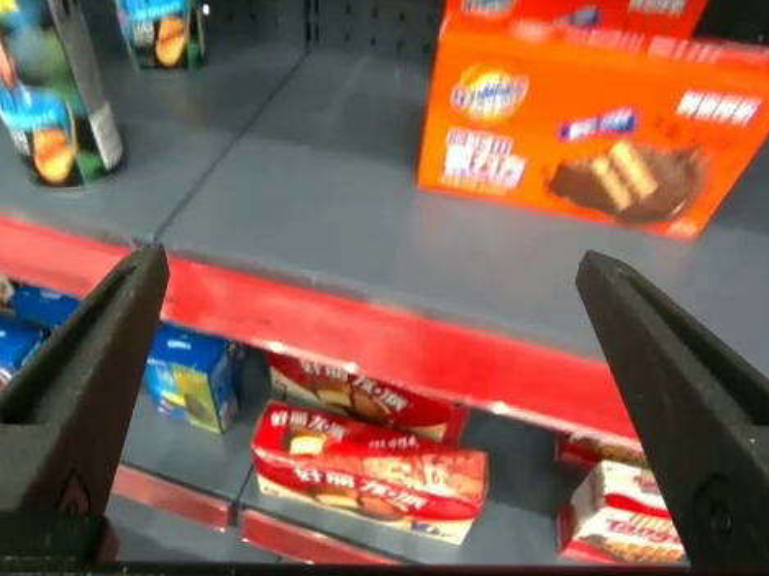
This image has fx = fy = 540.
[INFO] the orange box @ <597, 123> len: 17.5 cm
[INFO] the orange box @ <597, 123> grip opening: 10.9 cm
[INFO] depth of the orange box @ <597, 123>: 29.5 cm
